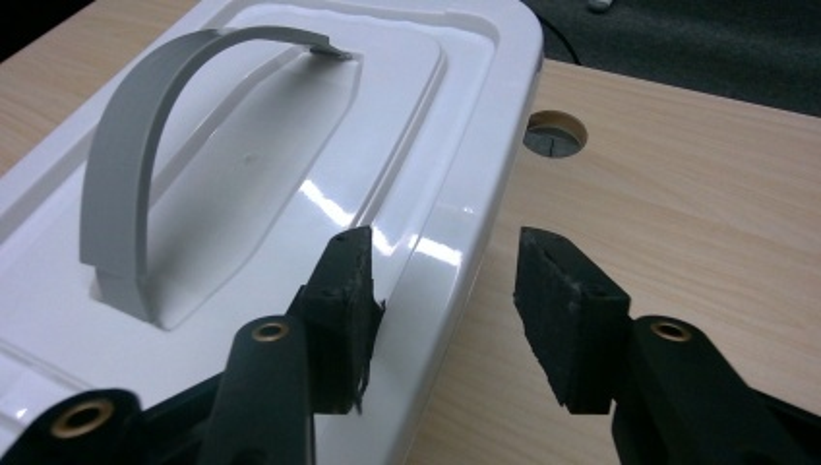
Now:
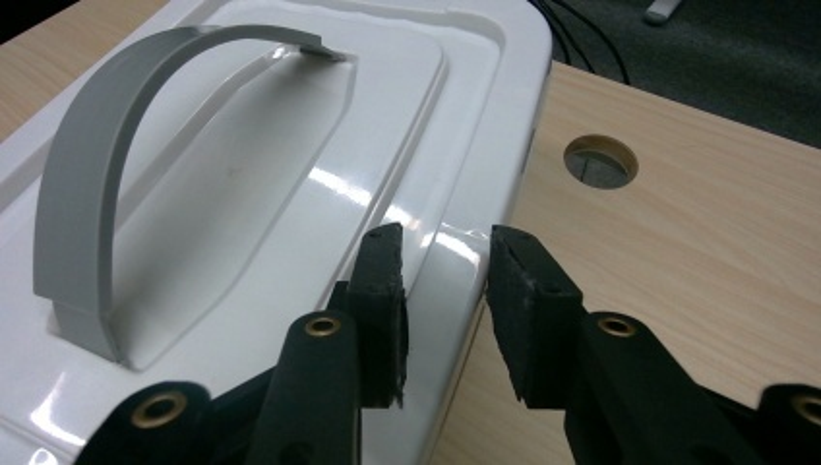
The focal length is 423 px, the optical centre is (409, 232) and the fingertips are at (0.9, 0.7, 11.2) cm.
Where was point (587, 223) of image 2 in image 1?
[547, 190]
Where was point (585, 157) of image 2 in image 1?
[540, 133]
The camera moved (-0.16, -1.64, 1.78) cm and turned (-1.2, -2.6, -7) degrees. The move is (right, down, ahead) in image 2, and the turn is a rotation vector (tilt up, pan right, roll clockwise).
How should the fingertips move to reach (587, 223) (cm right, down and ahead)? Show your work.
Match in image 1: (547, 190)
Lens distortion: small
With the camera's turn undone = (547, 190) rotated by (1.2, 2.6, 7) degrees = (574, 199)
Shift in y = 199 - 223 = -24 px
Pixels from centre = 199 - 232 = -33 px
Depth = (focal length * move down - pixels from centre * move ahead) / shift = (423 * (-1.64) - (-33) * 1.78) / (-24) = (-693.72 - (-58.74)) / (-24) = -634.98 / (-24) = 26.5 cm
Right of the camera = (x - centre x) * depth / focal length = (587 - 409) * 26.5 / 423 = 11.2 cm
Down from the camera = (y - centre y) * depth / focal length = (223 - 232) * 26.5 / 423 = -0.6 cm
Offset = (right, down, depth) - fingertips = (11.2, -0.6, 26.5) - (0.9, 0.7, 11.2) = (10.3, -1.3, 15.3) cm
Between the fingers? no
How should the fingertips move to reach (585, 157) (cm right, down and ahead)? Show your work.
Match in image 1: (540, 133)
Lens distortion: small
With the camera's turn undone = (540, 133) rotated by (1.2, 2.6, 7) degrees = (574, 140)
Shift in y = 140 - 157 = -17 px
Pixels from centre = 140 - 232 = -92 px
Depth = (focal length * move down - pixels from centre * move ahead) / shift = (423 * (-1.64) - (-92) * 1.78) / (-17) = (-693.72 - (-163.76)) / (-17) = -529.96 / (-17) = 31.2 cm
Right of the camera = (x - centre x) * depth / focal length = (585 - 409) * 31.2 / 423 = 13.0 cm
Down from the camera = (y - centre y) * depth / focal length = (157 - 232) * 31.2 / 423 = -5.5 cm
Offset = (right, down, depth) - fingertips = (13.0, -5.5, 31.2) - (0.9, 0.7, 11.2) = (12.1, -6.2, 20.0) cm
Between the fingers? no
